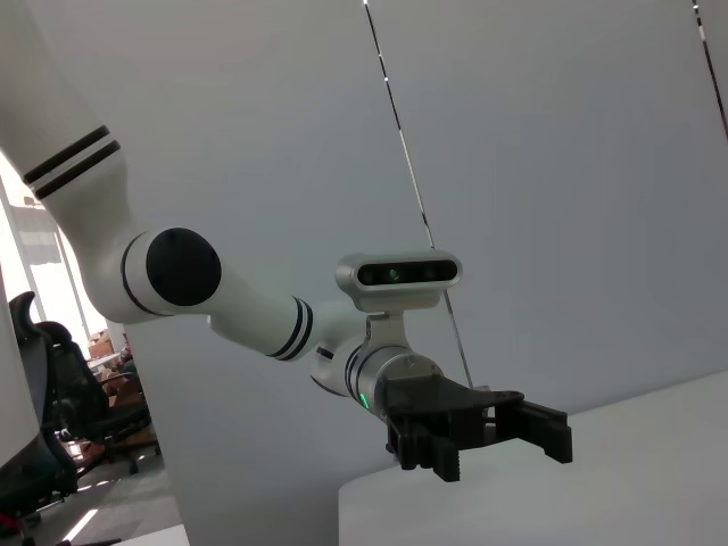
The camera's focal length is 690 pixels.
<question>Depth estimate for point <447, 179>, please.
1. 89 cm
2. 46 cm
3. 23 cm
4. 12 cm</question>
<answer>1</answer>
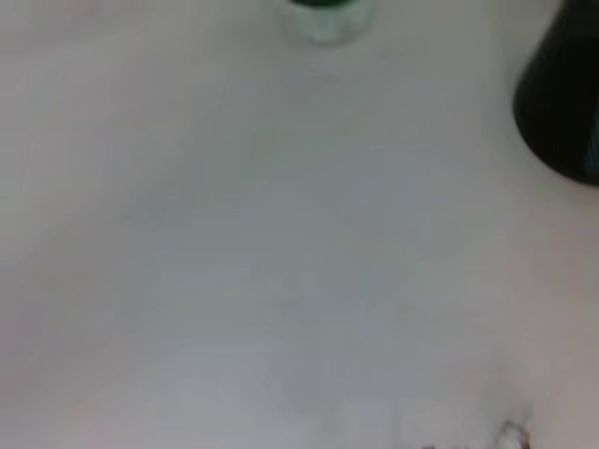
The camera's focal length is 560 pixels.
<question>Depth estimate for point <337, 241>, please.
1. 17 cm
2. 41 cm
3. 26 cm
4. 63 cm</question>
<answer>3</answer>
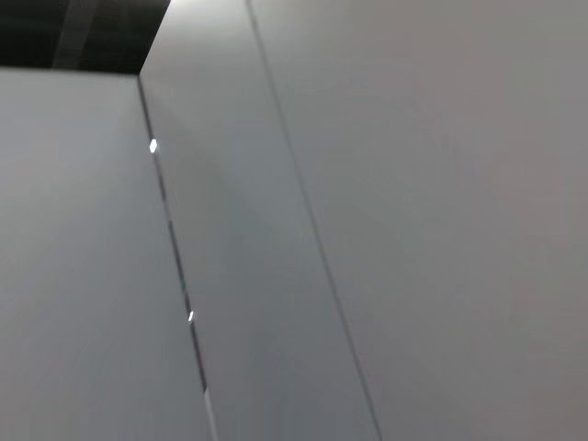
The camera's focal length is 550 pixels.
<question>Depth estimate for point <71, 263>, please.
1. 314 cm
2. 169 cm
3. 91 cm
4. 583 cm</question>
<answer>3</answer>
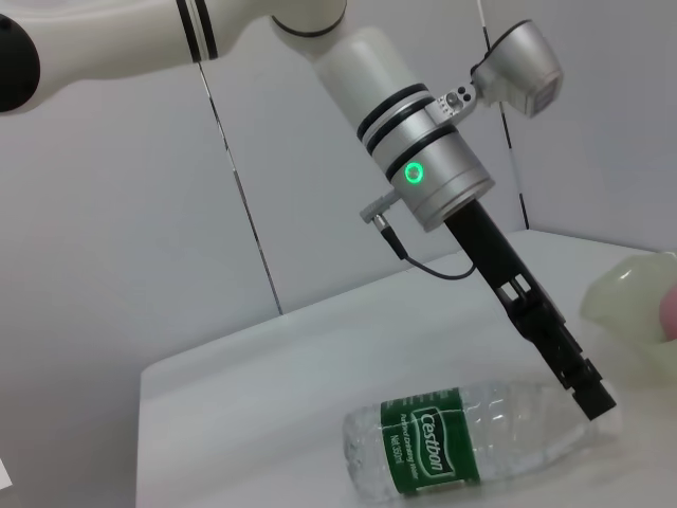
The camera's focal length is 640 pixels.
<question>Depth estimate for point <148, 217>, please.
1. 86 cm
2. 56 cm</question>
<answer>1</answer>
